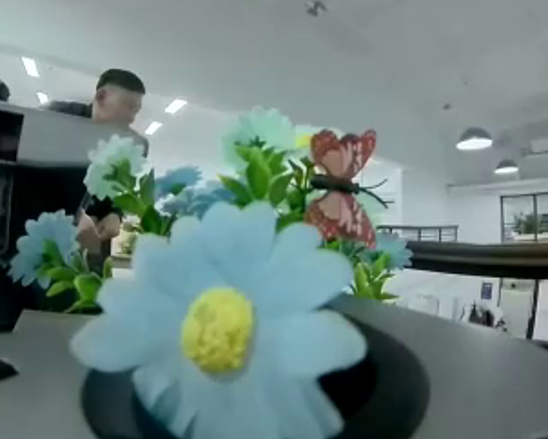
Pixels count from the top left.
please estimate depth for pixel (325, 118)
3.575 meters
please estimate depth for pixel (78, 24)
1.738 meters
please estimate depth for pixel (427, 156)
5.377 meters
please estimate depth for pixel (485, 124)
5.131 meters
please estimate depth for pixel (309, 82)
3.275 meters
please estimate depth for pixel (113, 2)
1.836 meters
